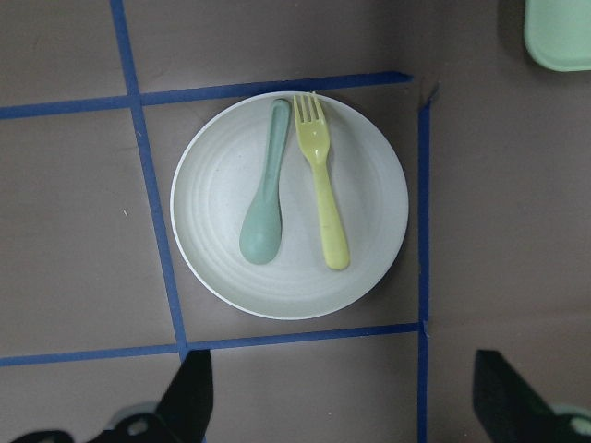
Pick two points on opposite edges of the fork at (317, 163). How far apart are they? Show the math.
True size ≈ 15.7 cm
Opposite edges: (306, 94), (336, 270)
Apparent size = √((336 - 306)² + (270 - 94)²) = 179 px
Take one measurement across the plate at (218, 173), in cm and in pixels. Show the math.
True size ≈ 20.8 cm
Opposite edges: (289, 91), (289, 318)
Apparent size = 318 - 91 = 227 px
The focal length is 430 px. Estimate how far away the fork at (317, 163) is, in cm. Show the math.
Depth = focal length × true size / apparent size = 430 × 15.7 / 179 = 37.7 cm
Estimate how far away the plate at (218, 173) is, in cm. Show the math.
Depth = focal length × true size / apparent size = 430 × 20.8 / 227 = 39.4 cm
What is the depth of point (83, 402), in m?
0.450
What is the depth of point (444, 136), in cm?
37.5
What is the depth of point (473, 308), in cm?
42.9
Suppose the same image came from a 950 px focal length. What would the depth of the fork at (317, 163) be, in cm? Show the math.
Depth = focal length × true size / apparent size = 950 × 15.7 / 179 = 83.3 cm
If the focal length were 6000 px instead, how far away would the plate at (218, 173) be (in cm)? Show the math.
Depth = focal length × true size / apparent size = 6000 × 20.8 / 227 = 549.8 cm
